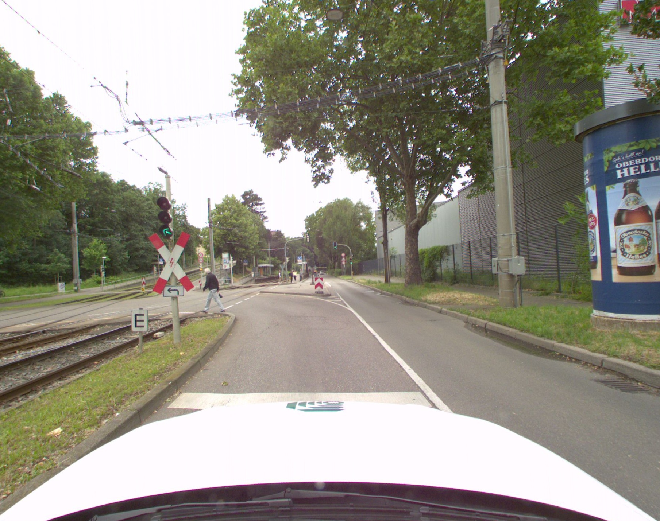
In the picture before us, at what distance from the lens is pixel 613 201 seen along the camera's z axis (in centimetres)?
703

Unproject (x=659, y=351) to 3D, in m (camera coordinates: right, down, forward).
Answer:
(4.70, 1.30, 5.34)

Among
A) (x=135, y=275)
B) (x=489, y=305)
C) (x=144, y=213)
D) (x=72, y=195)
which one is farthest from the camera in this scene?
(x=144, y=213)

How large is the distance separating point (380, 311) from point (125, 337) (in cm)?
833

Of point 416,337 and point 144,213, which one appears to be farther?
point 144,213

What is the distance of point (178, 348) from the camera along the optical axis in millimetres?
6559

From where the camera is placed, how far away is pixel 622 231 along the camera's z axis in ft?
22.8

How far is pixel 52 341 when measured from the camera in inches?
389

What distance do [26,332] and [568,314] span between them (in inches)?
629

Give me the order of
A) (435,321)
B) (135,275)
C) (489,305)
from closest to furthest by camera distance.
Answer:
(435,321) → (489,305) → (135,275)

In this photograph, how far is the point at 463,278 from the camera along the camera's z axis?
22945 millimetres

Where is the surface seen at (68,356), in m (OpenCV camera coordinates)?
(-5.85, 2.12, 7.52)

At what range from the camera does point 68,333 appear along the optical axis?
10600 mm

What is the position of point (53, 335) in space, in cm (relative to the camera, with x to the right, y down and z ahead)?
(-828, 221, 1004)

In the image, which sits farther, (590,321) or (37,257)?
(37,257)

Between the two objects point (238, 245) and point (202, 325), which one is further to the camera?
point (238, 245)

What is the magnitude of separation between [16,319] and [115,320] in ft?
22.3

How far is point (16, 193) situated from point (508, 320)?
111ft

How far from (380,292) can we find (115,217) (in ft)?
173

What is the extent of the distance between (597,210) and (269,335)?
7.23 meters

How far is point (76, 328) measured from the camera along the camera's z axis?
1151 cm

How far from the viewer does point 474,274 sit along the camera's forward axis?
74.3ft

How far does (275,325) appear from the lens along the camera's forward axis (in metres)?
9.75
